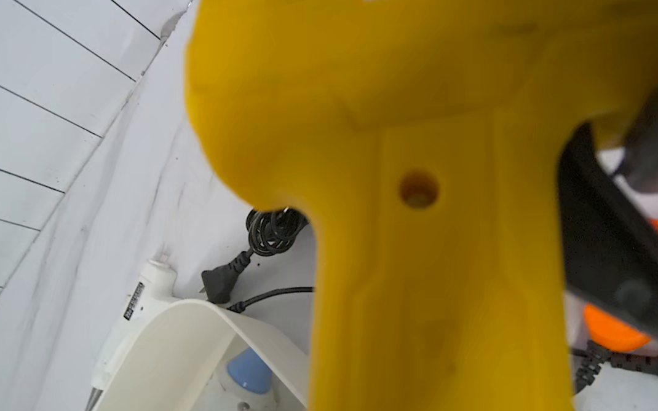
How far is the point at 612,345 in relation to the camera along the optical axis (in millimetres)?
192

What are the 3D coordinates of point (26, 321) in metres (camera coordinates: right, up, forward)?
(-0.298, -0.107, 0.423)

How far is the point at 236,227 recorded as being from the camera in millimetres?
332

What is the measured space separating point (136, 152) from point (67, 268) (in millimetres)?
127

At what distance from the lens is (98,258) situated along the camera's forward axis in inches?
15.79

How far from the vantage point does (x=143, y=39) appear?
0.472 metres

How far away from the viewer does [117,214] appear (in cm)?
40.6

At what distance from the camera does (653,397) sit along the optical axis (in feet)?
0.626

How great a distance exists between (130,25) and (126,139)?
139 millimetres

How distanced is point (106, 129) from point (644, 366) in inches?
19.39

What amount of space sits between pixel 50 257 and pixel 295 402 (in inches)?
12.57

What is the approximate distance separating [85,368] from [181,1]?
1.190 ft

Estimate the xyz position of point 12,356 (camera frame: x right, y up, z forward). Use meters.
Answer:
(-0.308, -0.138, 0.419)

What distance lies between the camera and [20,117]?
44.6cm

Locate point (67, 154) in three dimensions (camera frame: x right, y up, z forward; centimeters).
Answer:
(-29.4, 5.4, 47.7)

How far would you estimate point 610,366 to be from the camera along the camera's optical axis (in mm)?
201

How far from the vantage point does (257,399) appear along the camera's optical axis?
0.269 meters

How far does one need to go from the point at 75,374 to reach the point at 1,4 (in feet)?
1.077
